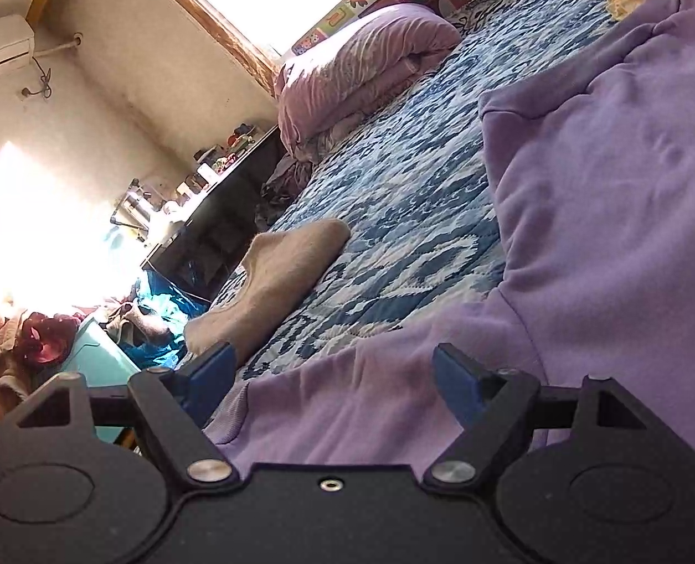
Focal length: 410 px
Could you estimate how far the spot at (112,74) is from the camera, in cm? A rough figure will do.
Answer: about 190 cm
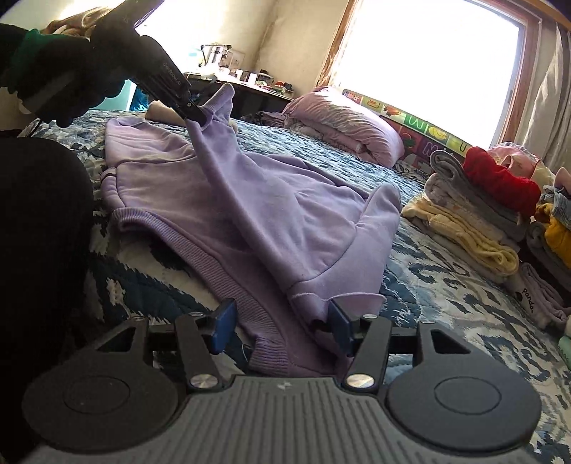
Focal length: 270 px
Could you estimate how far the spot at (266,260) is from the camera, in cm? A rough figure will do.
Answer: about 17 cm
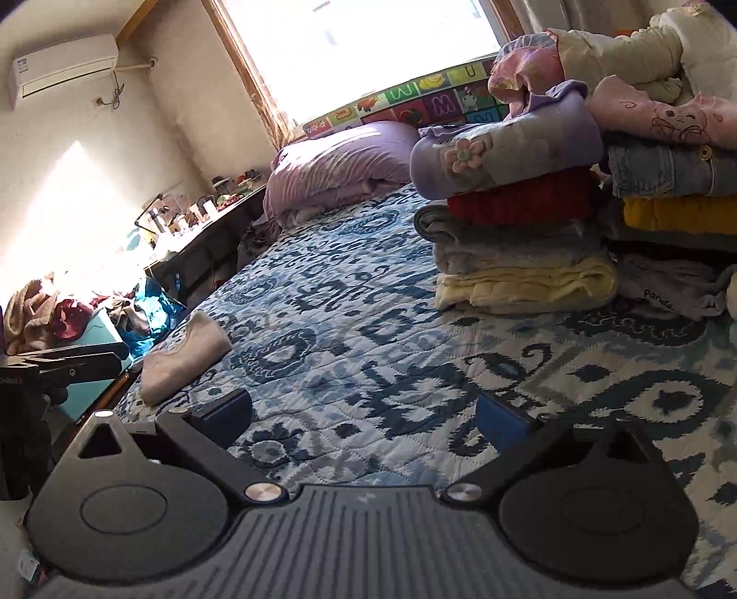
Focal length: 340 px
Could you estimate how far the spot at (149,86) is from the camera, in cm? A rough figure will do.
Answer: about 176 cm
